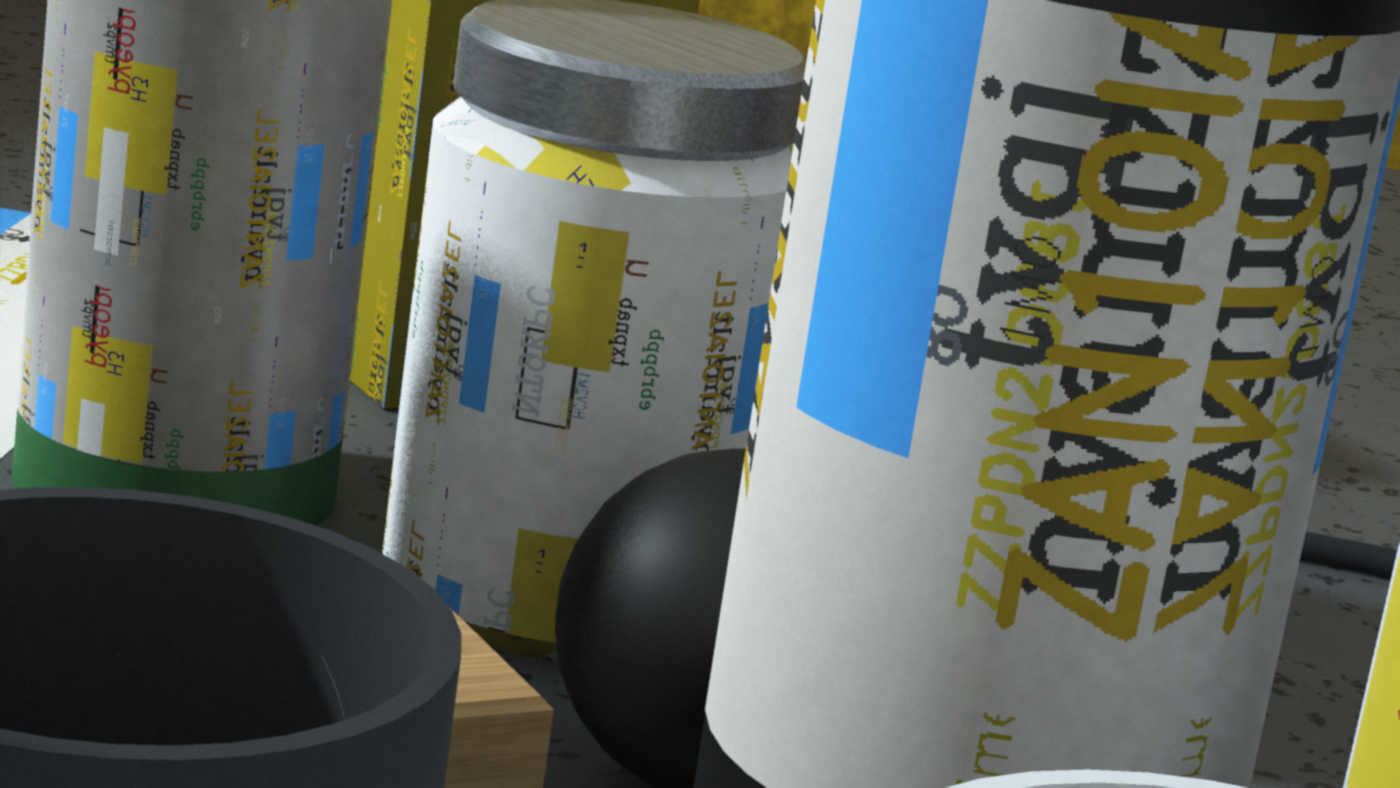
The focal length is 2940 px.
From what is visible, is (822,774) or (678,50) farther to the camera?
(678,50)

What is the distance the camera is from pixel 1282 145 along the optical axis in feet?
1.153

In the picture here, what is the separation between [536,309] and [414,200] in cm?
13.3

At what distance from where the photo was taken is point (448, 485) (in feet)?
1.682

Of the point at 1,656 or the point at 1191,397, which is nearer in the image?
the point at 1,656

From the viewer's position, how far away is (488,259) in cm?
49.8

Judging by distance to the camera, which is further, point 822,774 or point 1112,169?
point 822,774

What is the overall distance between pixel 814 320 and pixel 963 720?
0.054m

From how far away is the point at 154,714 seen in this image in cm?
34.0

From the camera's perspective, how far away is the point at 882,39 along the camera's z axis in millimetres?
359

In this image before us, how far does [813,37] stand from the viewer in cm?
37.9

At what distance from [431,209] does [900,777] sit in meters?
0.174

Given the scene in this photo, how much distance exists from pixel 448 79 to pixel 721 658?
0.246m

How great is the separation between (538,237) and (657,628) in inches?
3.17

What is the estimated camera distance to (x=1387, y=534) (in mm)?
654

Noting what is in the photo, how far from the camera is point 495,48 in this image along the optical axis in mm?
494

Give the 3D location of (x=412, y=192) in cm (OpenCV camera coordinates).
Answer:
(-6.1, -4.3, 62.1)

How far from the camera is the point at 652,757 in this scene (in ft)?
1.490

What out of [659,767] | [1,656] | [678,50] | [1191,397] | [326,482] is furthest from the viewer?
[326,482]

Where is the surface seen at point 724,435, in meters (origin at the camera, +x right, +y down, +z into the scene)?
(0.004, 0.007, 0.512)

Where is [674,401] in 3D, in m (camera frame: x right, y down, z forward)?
(-0.004, 0.001, 0.503)

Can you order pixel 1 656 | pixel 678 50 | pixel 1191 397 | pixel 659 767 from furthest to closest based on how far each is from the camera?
pixel 678 50 > pixel 659 767 > pixel 1191 397 > pixel 1 656

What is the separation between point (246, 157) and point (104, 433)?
0.059 meters
